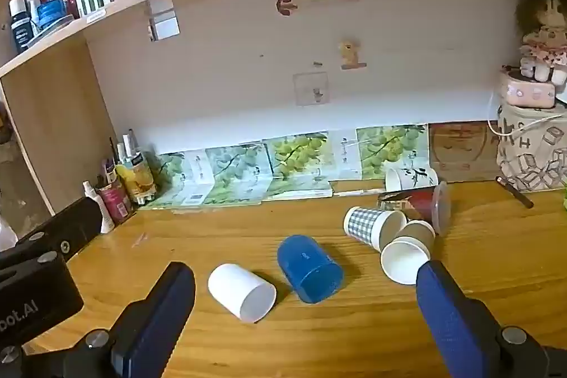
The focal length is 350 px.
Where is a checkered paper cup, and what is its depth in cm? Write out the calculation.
Pixel: (368, 226)
Edge pixels: (363, 242), (381, 210)
Apparent size = sqrt((381 - 363)**2 + (242 - 210)**2) = 37 px
Real size ~ 5.7 cm
Distance = focal length * real size / apparent size = 350 * 5.7 / 37 = 53.9 cm
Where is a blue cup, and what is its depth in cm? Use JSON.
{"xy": [315, 276], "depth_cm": 45.2}
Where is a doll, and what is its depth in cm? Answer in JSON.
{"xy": [558, 21], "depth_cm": 45.6}
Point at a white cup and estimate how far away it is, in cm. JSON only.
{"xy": [234, 287], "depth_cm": 44.5}
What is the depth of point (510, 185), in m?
0.603
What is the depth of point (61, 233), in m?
0.110
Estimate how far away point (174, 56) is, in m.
0.716
